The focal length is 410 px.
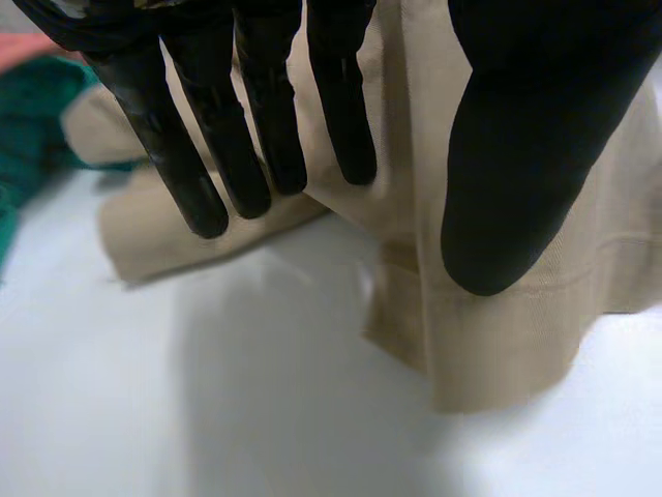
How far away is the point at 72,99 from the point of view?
34.2 cm

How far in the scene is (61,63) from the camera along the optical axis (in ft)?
1.058

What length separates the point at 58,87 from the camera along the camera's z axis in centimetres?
33.4

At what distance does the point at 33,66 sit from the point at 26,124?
0.047 meters

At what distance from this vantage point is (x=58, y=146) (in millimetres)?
370

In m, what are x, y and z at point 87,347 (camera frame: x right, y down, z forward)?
(-0.173, 0.068, 0.285)

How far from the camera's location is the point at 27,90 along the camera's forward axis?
32.6 cm

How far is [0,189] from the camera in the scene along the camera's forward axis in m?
0.355

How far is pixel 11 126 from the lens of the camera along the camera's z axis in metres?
0.334

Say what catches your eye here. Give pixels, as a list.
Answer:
- hem [497, 343]

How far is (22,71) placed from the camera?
32.0 cm

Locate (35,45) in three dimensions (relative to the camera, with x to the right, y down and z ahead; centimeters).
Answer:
(-22.2, -15.5, 30.2)
